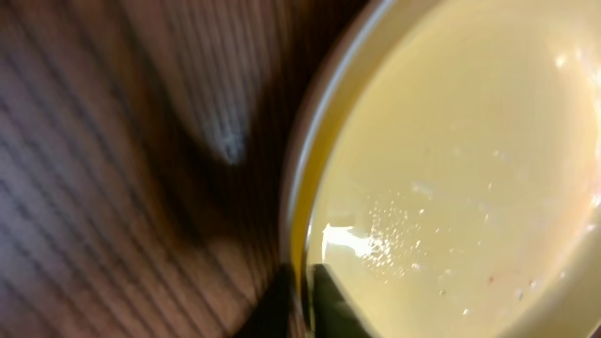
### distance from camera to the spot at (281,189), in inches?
4.3 in

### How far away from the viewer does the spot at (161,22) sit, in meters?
0.076 m

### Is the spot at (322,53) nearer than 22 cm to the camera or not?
yes

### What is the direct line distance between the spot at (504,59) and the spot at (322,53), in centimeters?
7.1 cm

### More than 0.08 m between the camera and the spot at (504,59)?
yes

